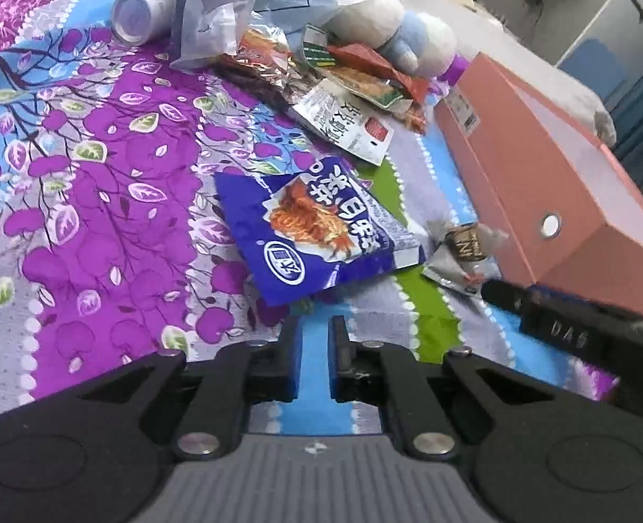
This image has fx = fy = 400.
> What's the distance to the spot at [136, 21] from the camera position, in mm? Reply in plain English.
The spot at [136, 21] appears at a camera distance of 300 millimeters.
> Let me know the depth of the spot at [322, 263]. (in mm) Reply in plain English.
Measured from the camera, the spot at [322, 263] is 209 millimeters away.
> Guess how far the spot at [572, 238] is from the lens. (in mm) Reply in plain English.
The distance between the lens and the spot at [572, 238] is 291 millimeters.
> Say which is more distant from the camera: the spot at [501, 317] or the spot at [388, 225]. Reply in plain English.
Between the spot at [388, 225] and the spot at [501, 317], the one that lies farther from the camera is the spot at [501, 317].
> Which is farther out, the spot at [624, 382] or the spot at [431, 395]? Reply in plain English.
In terms of distance to the camera, between the spot at [624, 382] and the spot at [431, 395] the larger belongs to the spot at [624, 382].
> Distance of the spot at [572, 238] relative to the spot at [431, 395], in mm? Reply in plain English.
The Euclidean distance from the spot at [431, 395] to the spot at [572, 238] measures 288 millimeters.
